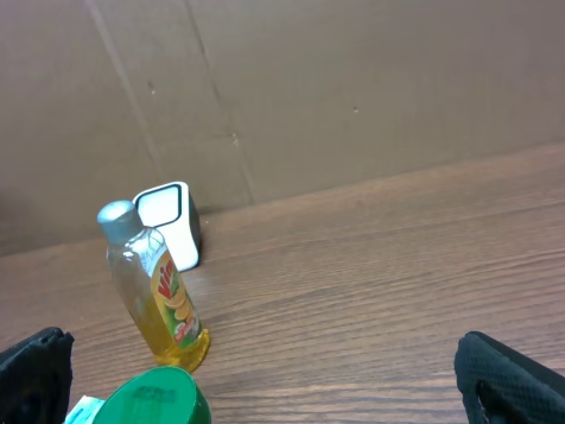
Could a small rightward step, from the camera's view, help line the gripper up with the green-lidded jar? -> no
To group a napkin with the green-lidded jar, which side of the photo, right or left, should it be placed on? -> left
